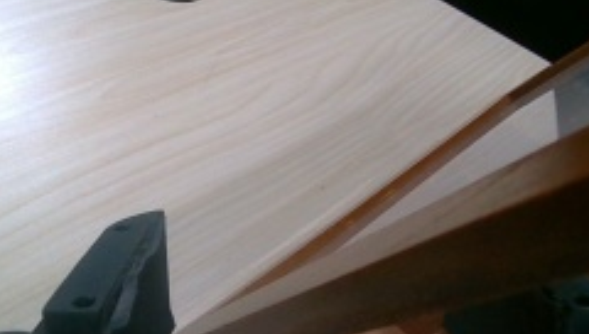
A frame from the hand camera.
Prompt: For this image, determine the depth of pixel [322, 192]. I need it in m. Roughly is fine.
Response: That's 0.32 m.

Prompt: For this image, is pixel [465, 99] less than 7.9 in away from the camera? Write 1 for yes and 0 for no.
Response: 0

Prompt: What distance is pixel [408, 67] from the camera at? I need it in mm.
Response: Its depth is about 455 mm.

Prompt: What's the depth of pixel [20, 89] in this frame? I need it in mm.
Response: I'd say 317 mm.

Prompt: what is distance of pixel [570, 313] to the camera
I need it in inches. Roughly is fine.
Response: It's about 3 in away.

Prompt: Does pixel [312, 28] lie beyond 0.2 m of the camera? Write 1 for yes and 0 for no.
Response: 1

